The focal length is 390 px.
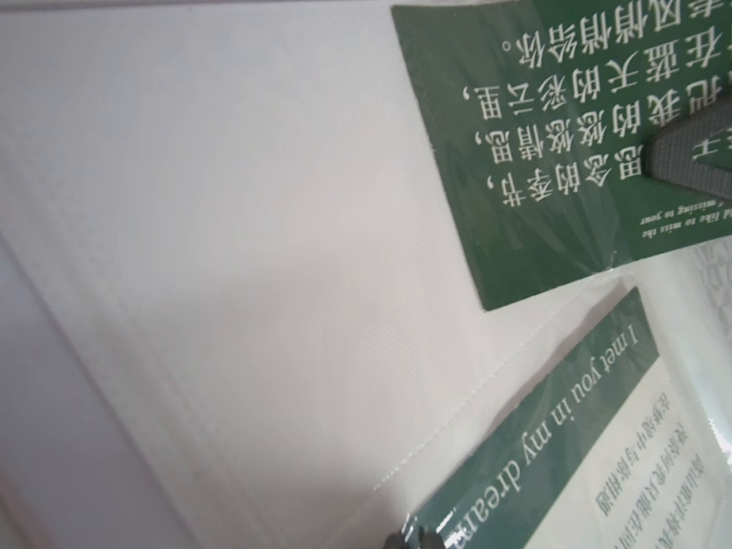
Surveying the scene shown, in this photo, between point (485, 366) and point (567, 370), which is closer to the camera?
point (485, 366)

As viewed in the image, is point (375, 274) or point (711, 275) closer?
point (375, 274)

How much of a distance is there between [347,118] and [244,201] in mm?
45

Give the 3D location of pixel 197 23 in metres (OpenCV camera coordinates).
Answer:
(-0.043, -0.060, 0.105)

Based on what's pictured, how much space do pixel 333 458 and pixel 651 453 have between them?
6.40 inches

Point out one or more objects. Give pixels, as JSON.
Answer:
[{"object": "clear pocket film", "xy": [729, 313]}]

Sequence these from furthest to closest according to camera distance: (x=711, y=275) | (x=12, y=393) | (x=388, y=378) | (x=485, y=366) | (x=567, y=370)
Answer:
(x=711, y=275) > (x=567, y=370) > (x=485, y=366) > (x=388, y=378) > (x=12, y=393)

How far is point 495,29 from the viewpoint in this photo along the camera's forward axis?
161 mm

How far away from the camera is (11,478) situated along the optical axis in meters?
0.070

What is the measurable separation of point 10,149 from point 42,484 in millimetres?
61

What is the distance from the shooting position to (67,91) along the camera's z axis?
0.085 meters

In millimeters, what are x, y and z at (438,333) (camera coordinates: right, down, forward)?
(24, 18, 124)

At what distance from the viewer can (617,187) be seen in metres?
0.170

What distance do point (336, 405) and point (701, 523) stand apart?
21.6 centimetres

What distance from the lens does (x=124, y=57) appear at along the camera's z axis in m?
0.093

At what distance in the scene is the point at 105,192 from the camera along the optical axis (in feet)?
0.275

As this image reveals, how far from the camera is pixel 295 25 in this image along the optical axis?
12.2cm

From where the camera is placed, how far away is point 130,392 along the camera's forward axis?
0.263ft
